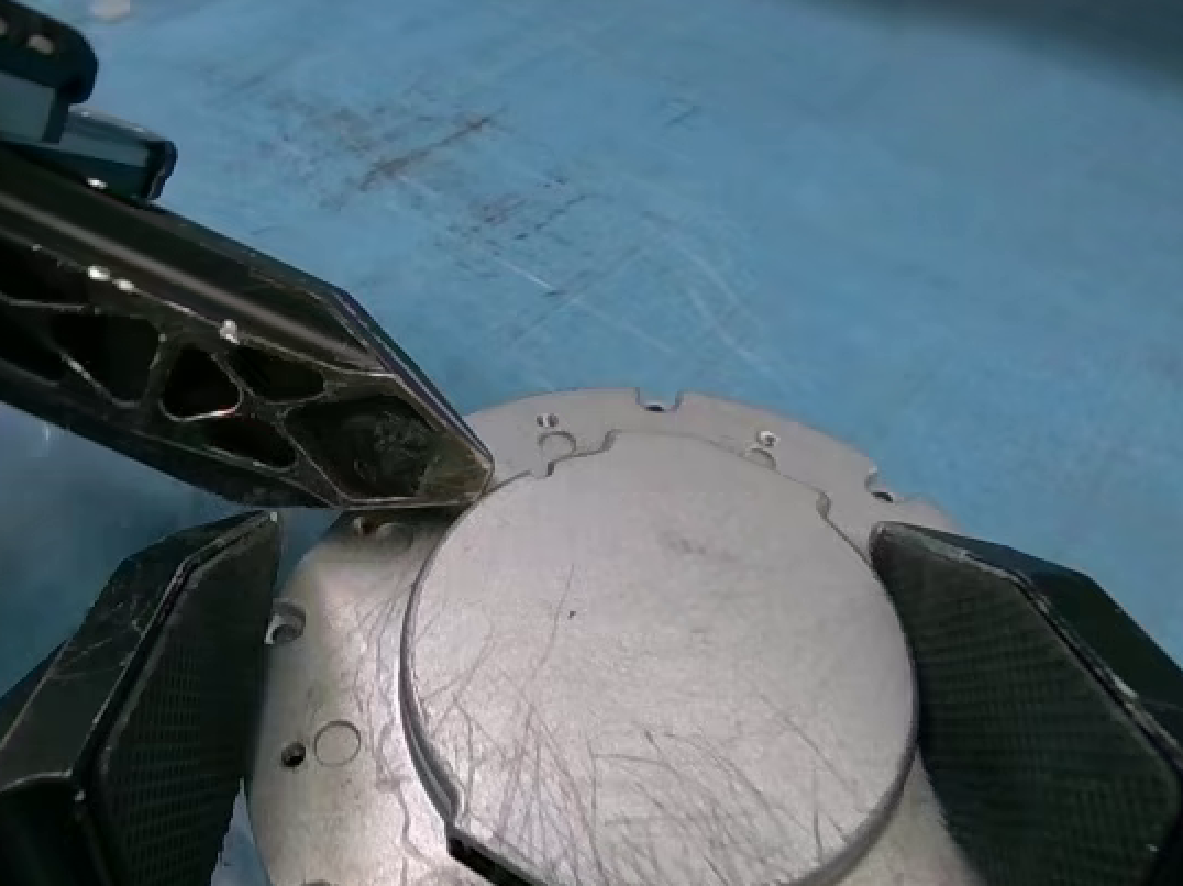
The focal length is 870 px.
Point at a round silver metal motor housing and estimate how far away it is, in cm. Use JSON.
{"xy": [592, 720], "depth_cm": 8.1}
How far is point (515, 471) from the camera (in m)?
0.108
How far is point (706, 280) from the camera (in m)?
0.218
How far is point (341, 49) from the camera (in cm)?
33.3
